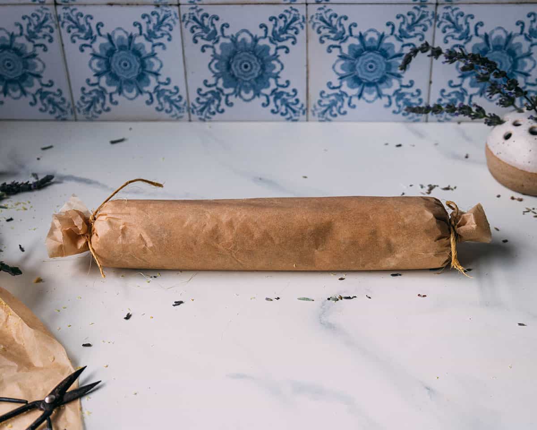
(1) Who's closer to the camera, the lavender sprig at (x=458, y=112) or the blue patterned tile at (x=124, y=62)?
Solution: the lavender sprig
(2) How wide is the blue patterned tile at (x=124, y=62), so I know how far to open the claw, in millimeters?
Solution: 127 mm
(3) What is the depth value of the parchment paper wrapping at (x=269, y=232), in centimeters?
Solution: 59.9 cm
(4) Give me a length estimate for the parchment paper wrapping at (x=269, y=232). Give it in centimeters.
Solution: 29.5 cm
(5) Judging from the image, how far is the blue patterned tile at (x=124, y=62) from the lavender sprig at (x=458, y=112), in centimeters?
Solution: 30.0 cm
